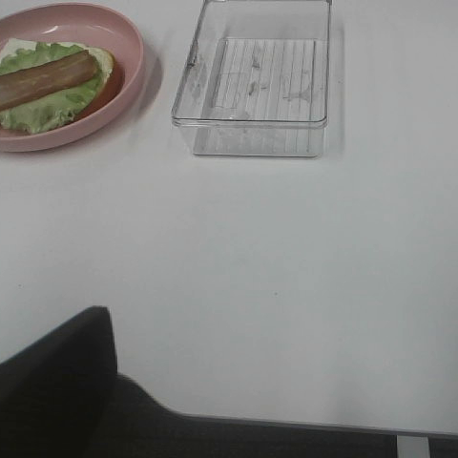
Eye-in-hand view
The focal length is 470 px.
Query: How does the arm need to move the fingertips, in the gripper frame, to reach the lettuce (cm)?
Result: left: 20.9, then up: 0.1, then forward: 34.8
